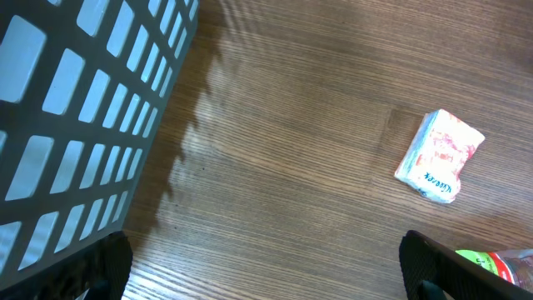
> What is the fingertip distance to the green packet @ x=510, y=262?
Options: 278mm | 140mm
278mm
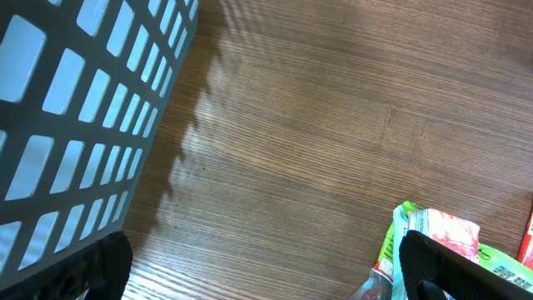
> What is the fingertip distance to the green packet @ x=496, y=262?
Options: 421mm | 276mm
276mm
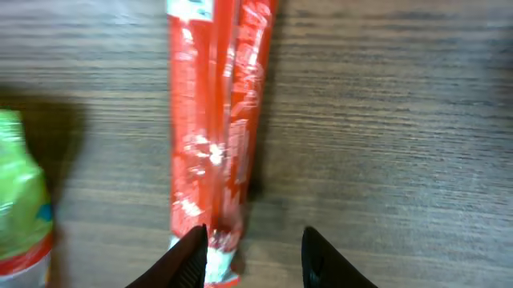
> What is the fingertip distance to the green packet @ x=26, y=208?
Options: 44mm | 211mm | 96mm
96mm
